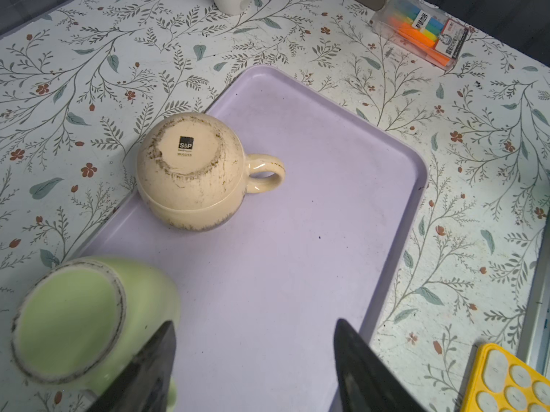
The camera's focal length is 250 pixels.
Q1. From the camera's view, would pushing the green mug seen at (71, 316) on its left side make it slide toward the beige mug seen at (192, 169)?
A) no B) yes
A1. B

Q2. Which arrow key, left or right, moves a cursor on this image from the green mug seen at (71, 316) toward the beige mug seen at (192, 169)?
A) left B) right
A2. B

